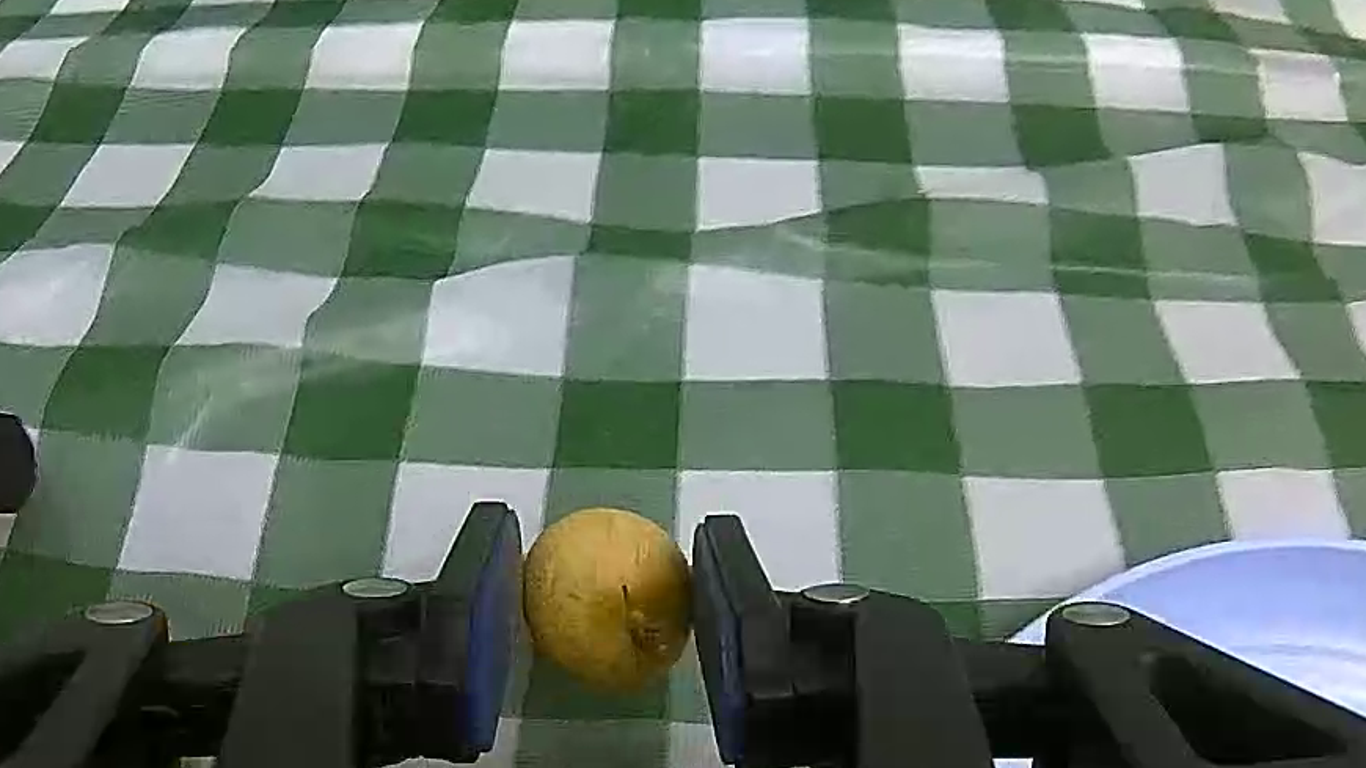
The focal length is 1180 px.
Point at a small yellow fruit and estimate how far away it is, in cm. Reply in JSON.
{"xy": [605, 581], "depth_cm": 13.0}
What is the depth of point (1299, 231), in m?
0.29
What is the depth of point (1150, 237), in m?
0.29
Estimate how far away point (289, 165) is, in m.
0.33
